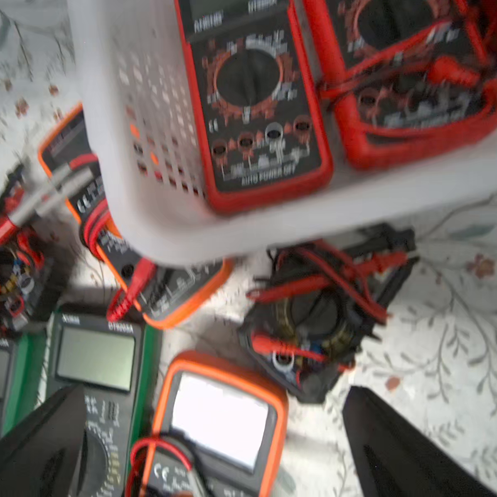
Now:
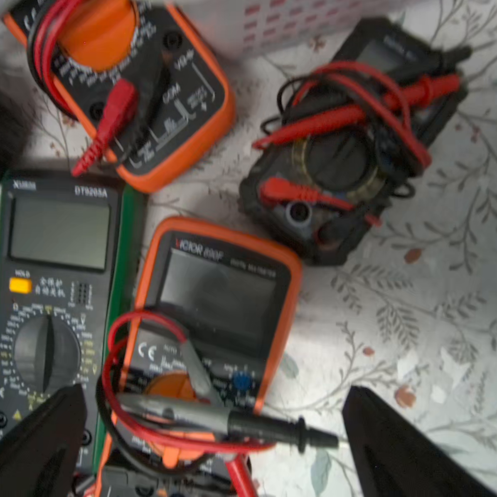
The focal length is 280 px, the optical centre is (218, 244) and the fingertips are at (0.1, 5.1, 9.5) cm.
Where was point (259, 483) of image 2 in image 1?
out of view
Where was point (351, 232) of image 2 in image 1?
[326, 378]
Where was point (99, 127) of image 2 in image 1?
[128, 290]
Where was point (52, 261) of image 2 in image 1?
[89, 380]
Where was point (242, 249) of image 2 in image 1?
[236, 389]
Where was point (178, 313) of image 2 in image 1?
[186, 440]
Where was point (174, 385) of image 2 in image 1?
out of view
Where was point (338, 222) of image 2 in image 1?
[315, 370]
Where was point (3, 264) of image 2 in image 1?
[51, 380]
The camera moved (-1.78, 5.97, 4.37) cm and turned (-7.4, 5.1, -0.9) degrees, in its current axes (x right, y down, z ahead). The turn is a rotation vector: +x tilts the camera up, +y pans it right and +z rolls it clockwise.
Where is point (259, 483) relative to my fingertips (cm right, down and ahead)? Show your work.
In image 1: out of view, so can't triangulate
Depth ≈ 18.3 cm
Right of the camera ≈ 2.8 cm
Down from the camera ≈ 14.6 cm
Offset = (right, down, depth) - fingertips = (2.8, 14.6, 18.3) - (0.1, 5.1, 9.5) = (2.7, 9.5, 8.8) cm
Between the fingers? no
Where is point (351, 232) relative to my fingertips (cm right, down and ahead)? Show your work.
In image 1: (326, 378)
Lens distortion: small, but non-square pixels can throw off triangulation
Depth ≈ 14.4 cm
Right of the camera = (x - centre x) · depth / focal length = (351 - 218) · 14.4 / 280 = 6.8 cm
Down from the camera = (y - centre y) · depth / focal length = (232 - 244) · 14.4 / 280 = -0.6 cm
Offset = (right, down, depth) - fingertips = (6.8, -0.6, 14.4) - (0.1, 5.1, 9.5) = (6.7, -5.7, 4.9) cm
Between the fingers? no
